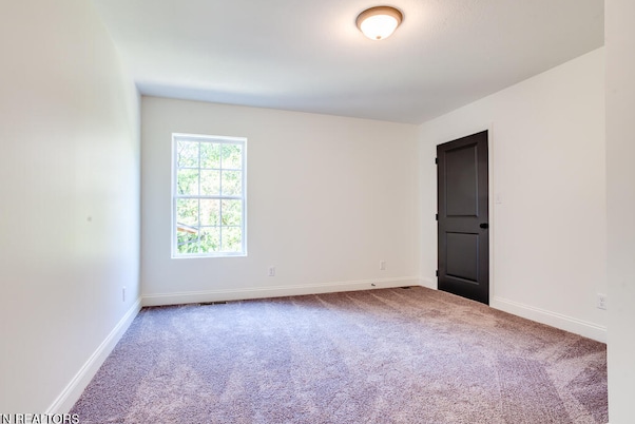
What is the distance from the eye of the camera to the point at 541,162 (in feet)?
10.2

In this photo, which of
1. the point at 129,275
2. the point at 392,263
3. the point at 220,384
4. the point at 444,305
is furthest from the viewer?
the point at 392,263

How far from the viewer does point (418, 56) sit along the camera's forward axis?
2.78 metres

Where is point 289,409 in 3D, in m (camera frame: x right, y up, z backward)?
(-0.15, -1.04, -1.68)

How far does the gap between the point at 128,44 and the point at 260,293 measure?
2904 mm

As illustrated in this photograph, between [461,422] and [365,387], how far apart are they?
0.53 m

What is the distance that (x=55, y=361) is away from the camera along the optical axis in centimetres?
155

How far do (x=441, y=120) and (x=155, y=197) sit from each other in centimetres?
381

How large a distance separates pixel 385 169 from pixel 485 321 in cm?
241

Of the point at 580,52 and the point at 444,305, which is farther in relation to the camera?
the point at 444,305

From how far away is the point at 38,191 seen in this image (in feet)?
4.71

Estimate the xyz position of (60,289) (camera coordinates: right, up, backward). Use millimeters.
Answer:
(-1283, -388, -1619)

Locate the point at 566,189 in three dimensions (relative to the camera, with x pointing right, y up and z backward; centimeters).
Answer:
(224, 20, -287)

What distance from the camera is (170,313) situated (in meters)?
3.40

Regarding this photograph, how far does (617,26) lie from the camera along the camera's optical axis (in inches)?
54.7

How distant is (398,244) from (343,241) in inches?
34.5

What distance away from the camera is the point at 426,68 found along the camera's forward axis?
9.85ft

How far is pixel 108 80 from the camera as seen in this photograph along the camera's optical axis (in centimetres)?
244

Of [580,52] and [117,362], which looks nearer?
[117,362]

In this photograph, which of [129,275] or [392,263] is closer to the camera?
[129,275]

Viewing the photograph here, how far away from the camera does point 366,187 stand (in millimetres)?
4606

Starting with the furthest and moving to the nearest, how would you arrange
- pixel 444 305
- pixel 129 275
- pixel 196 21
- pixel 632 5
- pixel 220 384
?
pixel 444 305, pixel 129 275, pixel 196 21, pixel 220 384, pixel 632 5

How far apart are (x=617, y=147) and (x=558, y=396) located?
138 centimetres
